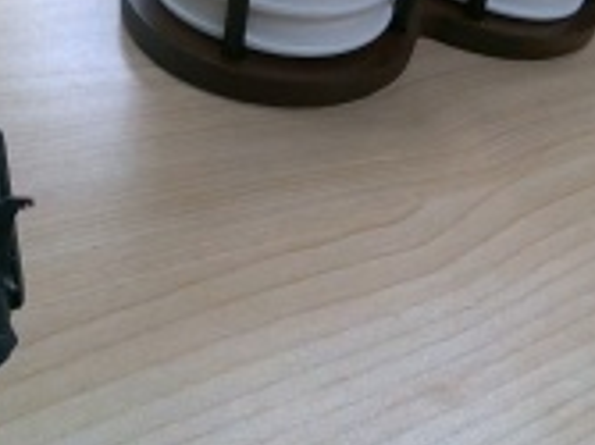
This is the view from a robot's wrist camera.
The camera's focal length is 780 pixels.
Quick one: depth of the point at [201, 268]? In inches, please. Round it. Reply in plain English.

The depth of the point at [201, 268] is 8 inches.

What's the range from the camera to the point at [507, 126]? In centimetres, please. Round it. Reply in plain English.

Seen from the camera, the point at [507, 126] lies at a depth of 26 centimetres.

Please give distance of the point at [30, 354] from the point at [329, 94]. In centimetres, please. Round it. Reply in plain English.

The direct distance between the point at [30, 354] and the point at [329, 94] works out to 12 centimetres.

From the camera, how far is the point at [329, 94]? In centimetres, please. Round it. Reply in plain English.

The point at [329, 94] has a depth from the camera of 25 centimetres.

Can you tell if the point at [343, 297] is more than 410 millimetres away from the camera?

No

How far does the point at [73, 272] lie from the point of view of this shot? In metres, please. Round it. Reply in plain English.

The distance between the lens and the point at [73, 272] is 0.19 metres.

